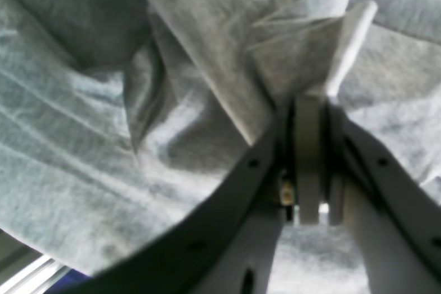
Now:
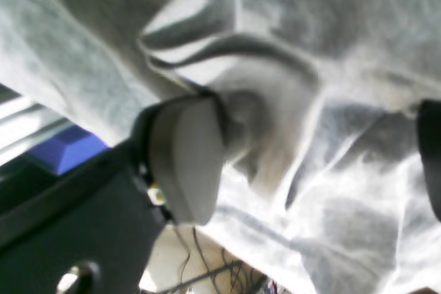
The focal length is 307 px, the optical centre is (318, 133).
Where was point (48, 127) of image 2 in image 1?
[61, 270]
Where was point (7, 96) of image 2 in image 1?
[31, 254]
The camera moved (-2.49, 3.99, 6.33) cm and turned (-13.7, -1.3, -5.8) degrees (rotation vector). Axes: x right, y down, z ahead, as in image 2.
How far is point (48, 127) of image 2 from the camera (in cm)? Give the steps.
In image 1: (61, 270)
Lens distortion: too large to triangulate
Depth ~ 25.8 cm
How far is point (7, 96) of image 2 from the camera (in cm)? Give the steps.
In image 1: (31, 254)
Lens distortion: too large to triangulate
Depth ~ 21.3 cm
